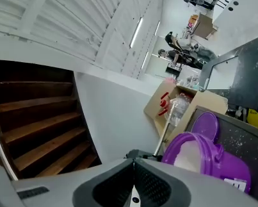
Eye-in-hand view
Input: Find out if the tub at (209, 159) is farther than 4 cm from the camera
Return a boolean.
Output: True
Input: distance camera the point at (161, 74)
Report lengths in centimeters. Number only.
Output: 527.2
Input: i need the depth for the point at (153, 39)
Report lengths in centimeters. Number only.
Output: 445.1
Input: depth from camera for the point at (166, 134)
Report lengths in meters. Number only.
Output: 0.808
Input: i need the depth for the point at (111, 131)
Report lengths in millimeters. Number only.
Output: 1599
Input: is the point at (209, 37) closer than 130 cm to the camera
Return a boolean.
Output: False
